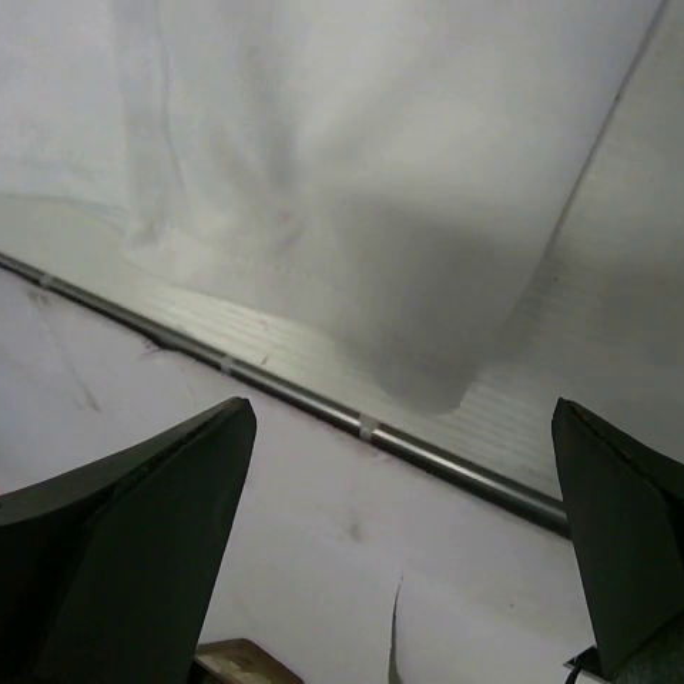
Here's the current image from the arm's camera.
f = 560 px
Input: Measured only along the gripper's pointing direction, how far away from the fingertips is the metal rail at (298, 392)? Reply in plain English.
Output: The metal rail at (298, 392) lies ahead of the gripper tips, along the gripper axis, by 1.6 in.
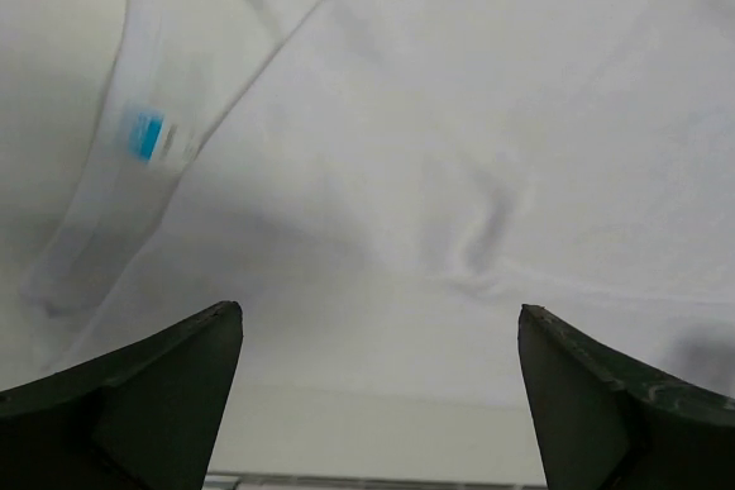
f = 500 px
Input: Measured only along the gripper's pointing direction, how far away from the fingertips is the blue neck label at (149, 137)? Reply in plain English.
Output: The blue neck label at (149, 137) lies ahead of the gripper tips, along the gripper axis, by 3.5 in.
